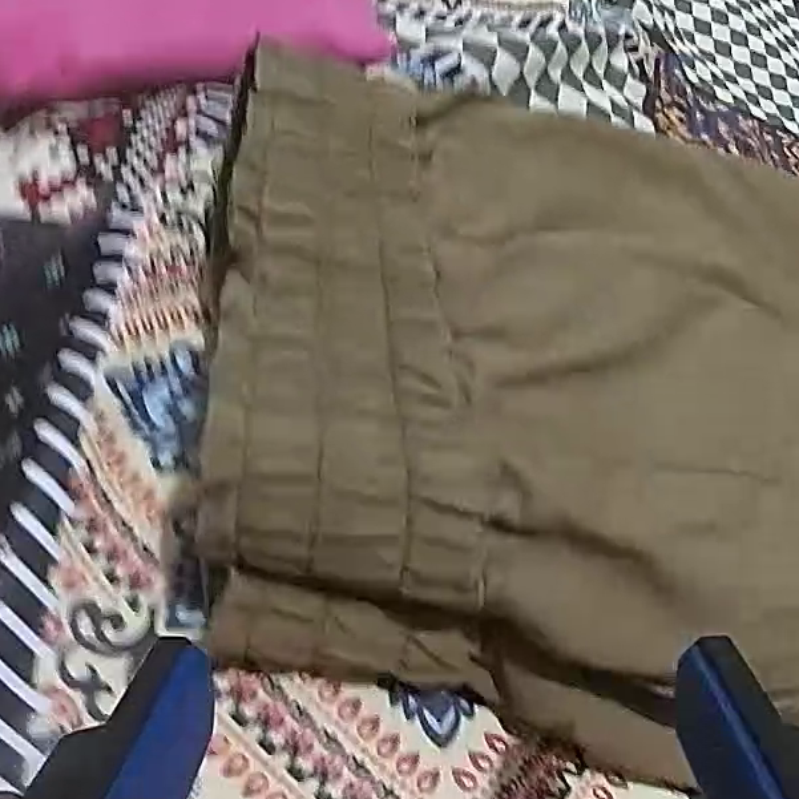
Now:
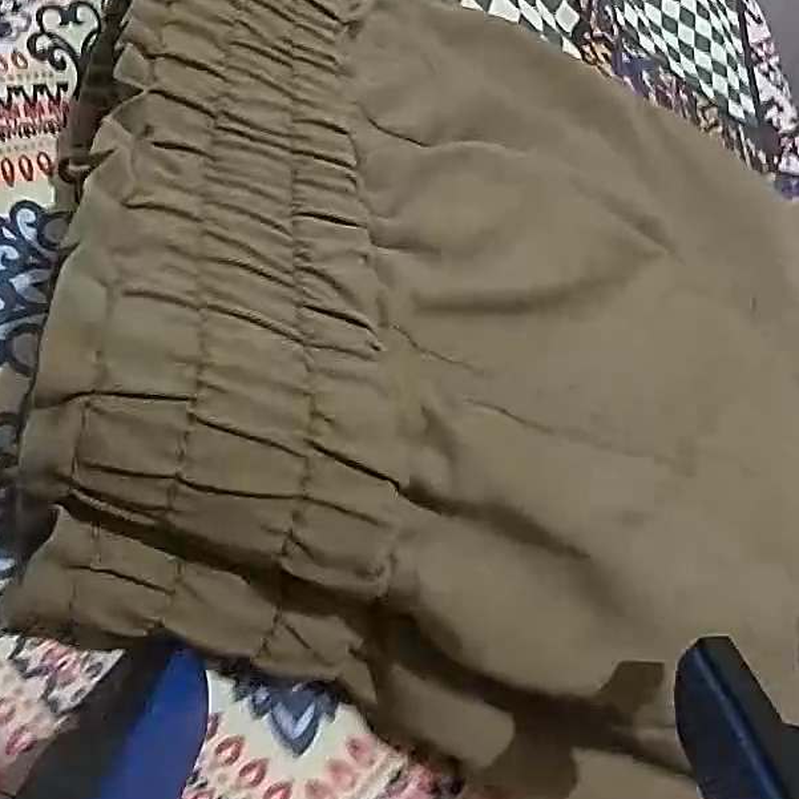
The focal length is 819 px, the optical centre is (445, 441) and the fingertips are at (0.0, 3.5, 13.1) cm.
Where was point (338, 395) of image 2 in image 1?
[431, 460]
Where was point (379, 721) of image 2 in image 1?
[508, 717]
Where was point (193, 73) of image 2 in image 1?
[293, 225]
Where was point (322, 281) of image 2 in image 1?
[414, 375]
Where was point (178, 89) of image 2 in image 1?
[282, 241]
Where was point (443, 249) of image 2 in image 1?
[518, 332]
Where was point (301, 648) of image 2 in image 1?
[430, 659]
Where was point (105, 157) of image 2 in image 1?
[232, 305]
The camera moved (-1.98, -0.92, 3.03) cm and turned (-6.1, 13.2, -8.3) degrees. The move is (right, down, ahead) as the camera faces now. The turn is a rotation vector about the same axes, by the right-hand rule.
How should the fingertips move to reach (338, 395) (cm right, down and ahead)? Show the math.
Match in image 1: (431, 460)
Lens distortion: small
With the camera's turn undone = (431, 460) rotated by (6.1, -13.2, 8.3) degrees = (242, 355)
Disparity in x = 242 - 338 = -96 px
Pixels from centre = 242 - 445 = -203 px
Depth = (focal length × move right - pixels from centre × move ahead) / disparity = (819 × (-1.98) - (-203) × 3.03) / (-96) = (-1621.62 - (-615.09)) / (-96) = -1006.53 / (-96) = 10.5 cm
Right of the camera = (x - centre x) × depth / focal length = (338 - 445) × 10.5 / 819 = -1.4 cm
Down from the camera = (y - centre y) × depth / focal length = (395 - 441) × 10.5 / 819 = -0.6 cm
From the fingertips = (right, down, depth) - fingertips = (-1.4, -0.6, 10.5) - (0.0, 3.5, 13.1) = (-1.4, -4.1, -2.6) cm
Would closing now pinch that exact spot? no
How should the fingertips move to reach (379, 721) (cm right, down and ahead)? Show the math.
Match in image 1: (508, 717)
Lens distortion: small
With the camera's turn undone = (508, 717) rotated by (6.1, -13.2, 8.3) degrees = (286, 618)
Disparity in y = 618 - 721 = -103 px
Pixels from centre = 618 - 441 = 177 px
Depth = (focal length × move down - pixels from centre × move ahead) / disparity = (819 × (-0.92) - 177 × 3.03) / (-103) = (-753.48 - 536.31) / (-103) = -1289.79 / (-103) = 12.5 cm
Right of the camera ≈ -1.0 cm
Down from the camera ≈ 4.5 cm
From the fingertips = (right, down, depth) - fingertips = (-1.0, 4.5, 12.5) - (0.0, 3.5, 13.1) = (-1.0, 1.0, -0.6) cm
Would closing now pinch that exact spot? yes
